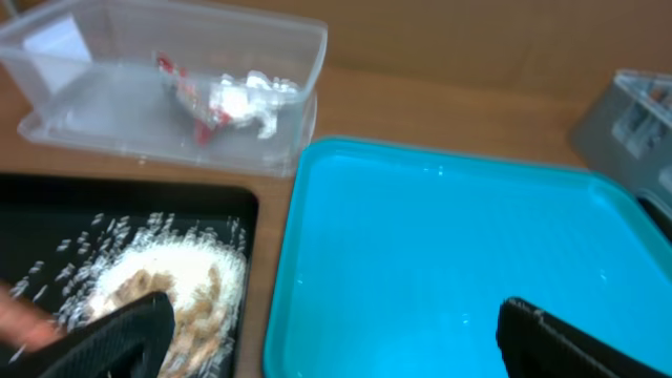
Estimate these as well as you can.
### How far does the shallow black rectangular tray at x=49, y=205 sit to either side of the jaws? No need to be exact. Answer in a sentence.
The left/right displacement of the shallow black rectangular tray at x=49, y=205 relative to the tool tip is 10in left.

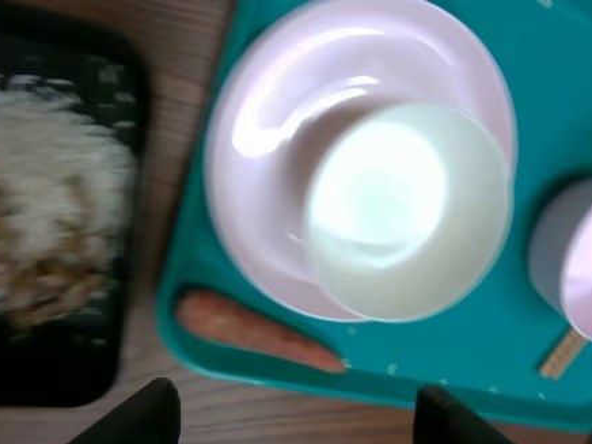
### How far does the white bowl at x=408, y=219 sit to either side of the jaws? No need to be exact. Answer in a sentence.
The left/right displacement of the white bowl at x=408, y=219 relative to the tool tip is 3in right.

